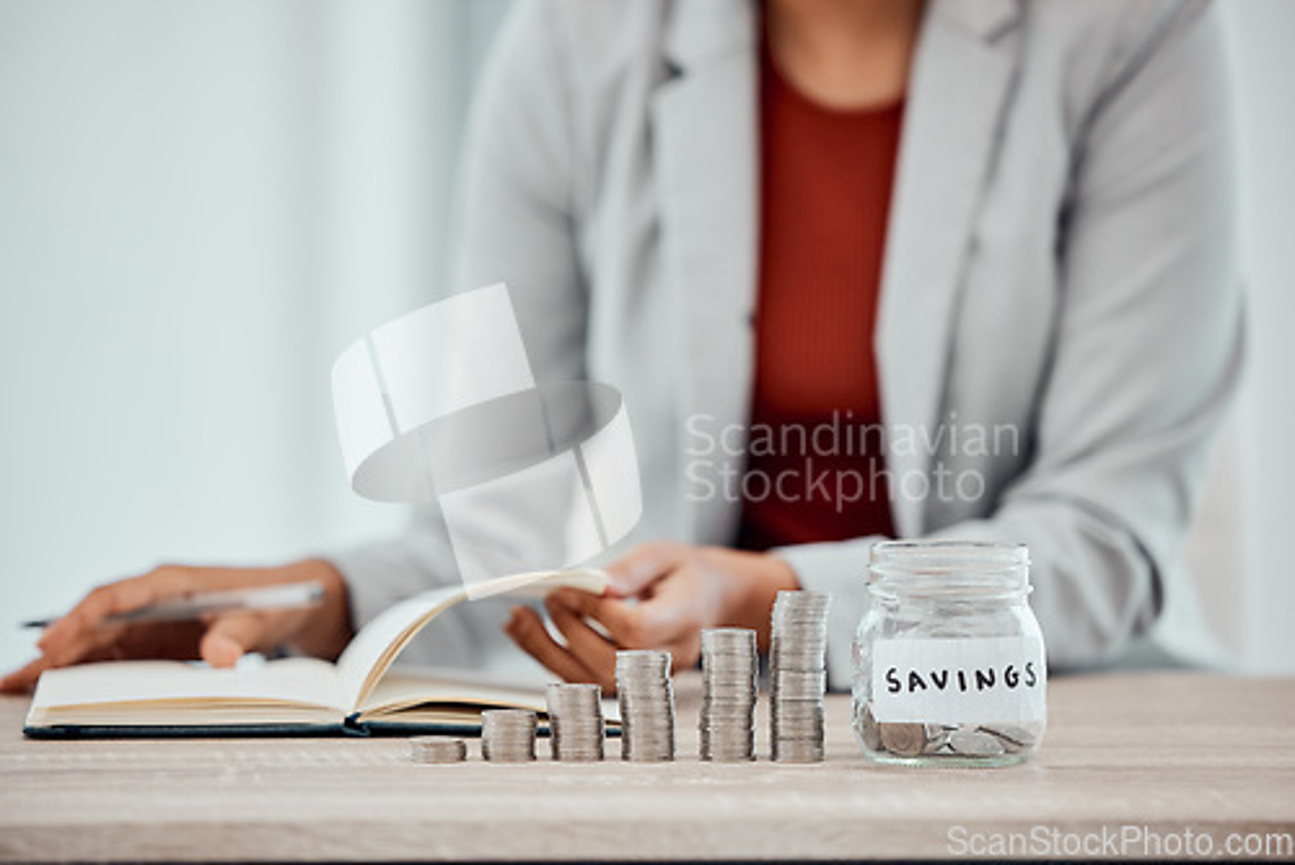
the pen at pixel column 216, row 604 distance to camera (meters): 1.20
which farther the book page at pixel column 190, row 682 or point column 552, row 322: point column 552, row 322
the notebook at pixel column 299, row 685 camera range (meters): 1.04
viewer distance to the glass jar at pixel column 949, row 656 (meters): 0.87
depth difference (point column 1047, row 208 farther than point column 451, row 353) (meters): 0.32
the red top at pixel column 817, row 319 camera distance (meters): 1.47
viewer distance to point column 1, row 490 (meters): 1.64
